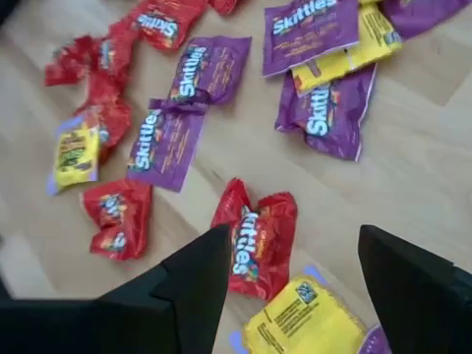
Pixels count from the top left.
Question: Moving forward 0.1 metres along where it's aimed, does the hand stay short of the yellow packet at (294, 317)?
[a] Yes [b] No
Answer: [b] No

Question: quick one: wrist camera frame, up or down for the fingers to point at the yellow packet at (294, 317)
[a] up [b] down
Answer: [b] down

